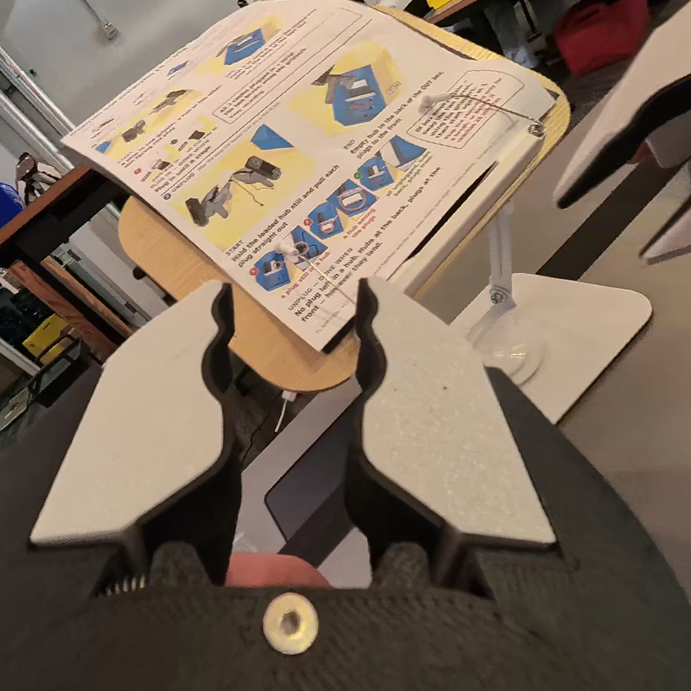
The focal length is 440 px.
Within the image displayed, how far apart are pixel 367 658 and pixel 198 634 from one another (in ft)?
0.060

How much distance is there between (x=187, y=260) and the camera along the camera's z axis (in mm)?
319

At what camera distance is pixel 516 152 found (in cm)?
32.2

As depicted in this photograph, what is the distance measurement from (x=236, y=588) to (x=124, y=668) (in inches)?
0.53

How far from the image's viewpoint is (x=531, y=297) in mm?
475

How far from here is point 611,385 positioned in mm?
371

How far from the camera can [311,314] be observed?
0.983 feet

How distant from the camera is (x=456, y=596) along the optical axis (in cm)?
5.5

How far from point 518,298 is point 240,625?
48.0cm

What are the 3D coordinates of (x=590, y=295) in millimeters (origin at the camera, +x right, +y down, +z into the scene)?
(222, -50, 437)

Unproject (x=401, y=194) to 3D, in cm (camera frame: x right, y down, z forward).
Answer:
(3.9, -11.5, 33.0)

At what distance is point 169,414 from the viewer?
7.7 cm

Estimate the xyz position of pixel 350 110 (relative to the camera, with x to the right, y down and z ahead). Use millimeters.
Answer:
(1, -200, 361)

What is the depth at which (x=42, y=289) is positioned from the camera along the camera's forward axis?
2.123m

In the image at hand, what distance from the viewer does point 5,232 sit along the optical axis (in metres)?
1.133
